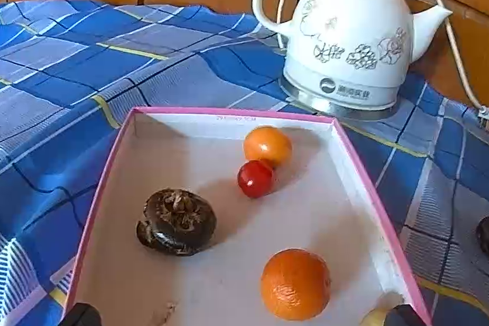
- How broad is the orange at [295, 280]? Measure in cm.
- about 3.6 centimeters
- For this image, determine the depth of the orange at [295, 280]. Measure in cm.
- about 17.7 centimeters
- distance from the orange at [295, 280] to the white kettle at [353, 34]? Measure in cm.
- about 27.6 centimeters
